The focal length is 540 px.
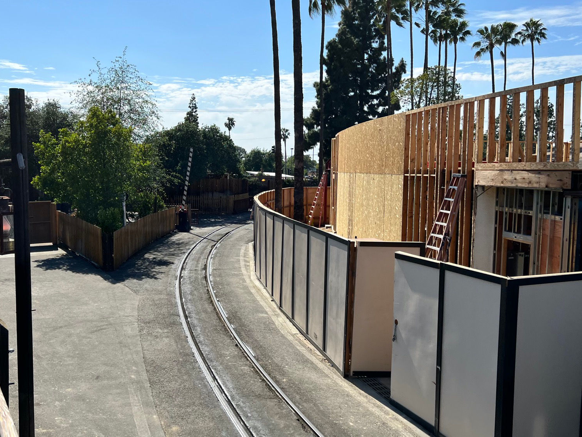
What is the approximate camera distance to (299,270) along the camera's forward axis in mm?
13375

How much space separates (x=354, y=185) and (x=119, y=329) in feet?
30.9

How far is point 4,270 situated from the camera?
66.3 feet

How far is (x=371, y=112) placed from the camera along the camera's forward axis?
54858 mm

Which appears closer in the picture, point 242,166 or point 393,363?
point 393,363

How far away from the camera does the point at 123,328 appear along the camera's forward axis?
44.4 ft

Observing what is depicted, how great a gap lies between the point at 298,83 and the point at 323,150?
28.8 m

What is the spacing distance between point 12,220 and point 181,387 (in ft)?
59.5

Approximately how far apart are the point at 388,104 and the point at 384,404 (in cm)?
4785

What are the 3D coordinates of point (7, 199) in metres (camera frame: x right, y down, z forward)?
(-11.09, -0.74, 20.62)

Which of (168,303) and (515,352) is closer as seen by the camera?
(515,352)

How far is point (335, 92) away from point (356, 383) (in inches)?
1815

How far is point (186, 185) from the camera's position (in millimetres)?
38743

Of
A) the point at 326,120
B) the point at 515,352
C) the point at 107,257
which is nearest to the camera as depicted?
the point at 515,352

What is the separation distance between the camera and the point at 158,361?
36.9 ft

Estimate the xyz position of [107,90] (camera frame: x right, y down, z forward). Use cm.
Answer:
(-1276, -891, 3702)

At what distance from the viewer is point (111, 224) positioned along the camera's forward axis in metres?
22.4

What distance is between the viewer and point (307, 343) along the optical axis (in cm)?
1265

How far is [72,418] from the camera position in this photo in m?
8.58

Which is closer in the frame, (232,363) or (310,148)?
(232,363)

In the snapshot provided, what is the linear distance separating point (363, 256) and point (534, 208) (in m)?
3.22

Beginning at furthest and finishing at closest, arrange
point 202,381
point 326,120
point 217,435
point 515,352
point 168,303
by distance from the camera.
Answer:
1. point 326,120
2. point 168,303
3. point 202,381
4. point 217,435
5. point 515,352

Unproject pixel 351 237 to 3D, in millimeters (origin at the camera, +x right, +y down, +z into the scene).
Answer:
(2123, 673, 19284)
